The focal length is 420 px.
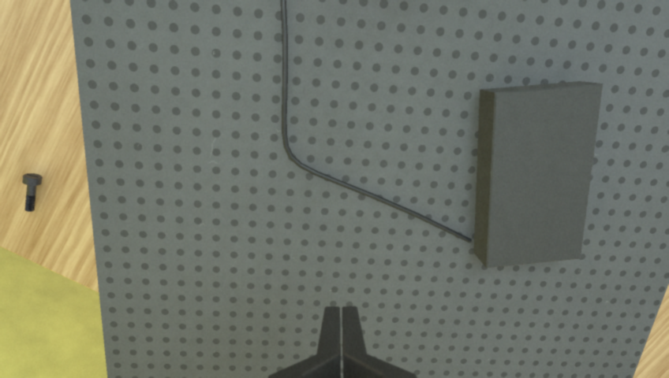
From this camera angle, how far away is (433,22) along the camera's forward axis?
0.236 metres

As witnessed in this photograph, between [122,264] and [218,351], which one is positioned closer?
[122,264]

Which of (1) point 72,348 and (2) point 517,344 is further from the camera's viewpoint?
(1) point 72,348

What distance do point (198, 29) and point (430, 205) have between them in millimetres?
175

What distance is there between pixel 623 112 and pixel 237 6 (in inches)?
9.51

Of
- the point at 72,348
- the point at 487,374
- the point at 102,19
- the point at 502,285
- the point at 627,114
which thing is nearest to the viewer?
the point at 102,19

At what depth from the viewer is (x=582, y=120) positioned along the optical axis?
0.236 metres

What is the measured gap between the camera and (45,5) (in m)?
0.221

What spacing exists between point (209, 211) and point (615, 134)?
262 millimetres

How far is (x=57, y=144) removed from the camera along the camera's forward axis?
9.63 inches

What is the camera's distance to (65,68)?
0.232 meters

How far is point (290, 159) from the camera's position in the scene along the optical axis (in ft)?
0.830

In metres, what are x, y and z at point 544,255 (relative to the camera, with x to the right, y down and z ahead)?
(0.133, 0.042, 0.263)

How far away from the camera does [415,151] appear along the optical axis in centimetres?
25.9

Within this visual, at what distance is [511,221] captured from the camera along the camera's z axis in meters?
0.254

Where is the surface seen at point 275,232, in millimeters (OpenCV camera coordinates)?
(-38, 28, 270)

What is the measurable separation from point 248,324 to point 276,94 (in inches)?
6.29
